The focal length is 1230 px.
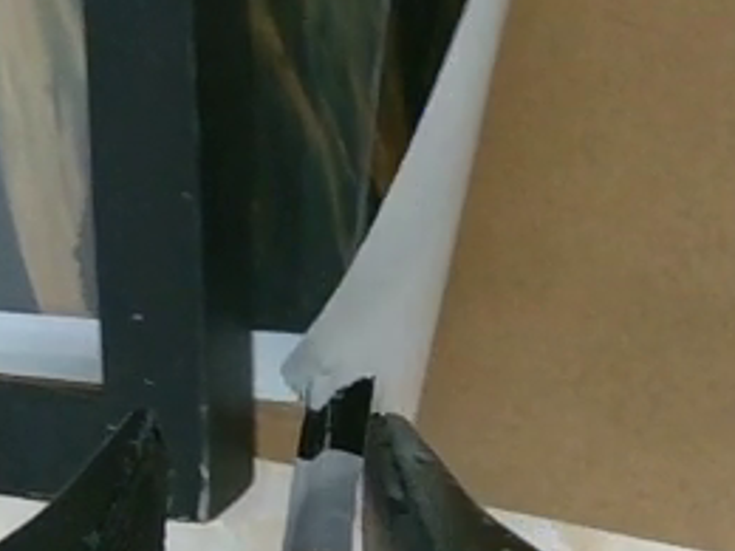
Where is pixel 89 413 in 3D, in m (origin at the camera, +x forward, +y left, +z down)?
(0.211, 0.049, 0.024)

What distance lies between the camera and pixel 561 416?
209mm

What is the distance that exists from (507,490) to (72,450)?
0.251ft

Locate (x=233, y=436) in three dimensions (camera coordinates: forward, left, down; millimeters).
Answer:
(215, 24, 29)

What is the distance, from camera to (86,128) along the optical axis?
22.3 centimetres

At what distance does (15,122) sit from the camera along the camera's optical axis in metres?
0.227

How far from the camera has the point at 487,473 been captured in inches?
8.46

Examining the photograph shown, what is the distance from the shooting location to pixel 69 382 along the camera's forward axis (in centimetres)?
21.8

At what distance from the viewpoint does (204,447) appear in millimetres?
207

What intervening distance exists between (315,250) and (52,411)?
55 mm

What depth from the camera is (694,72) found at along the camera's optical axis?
0.631 feet

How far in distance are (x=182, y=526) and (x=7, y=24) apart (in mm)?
103

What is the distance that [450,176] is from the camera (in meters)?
0.198

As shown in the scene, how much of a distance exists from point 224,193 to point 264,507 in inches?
2.53

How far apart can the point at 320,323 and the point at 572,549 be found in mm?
66

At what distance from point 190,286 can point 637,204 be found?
7.3 cm

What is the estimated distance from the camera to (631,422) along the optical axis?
20.6 centimetres

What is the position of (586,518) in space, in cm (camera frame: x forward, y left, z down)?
(21.1, -3.7, 4.1)
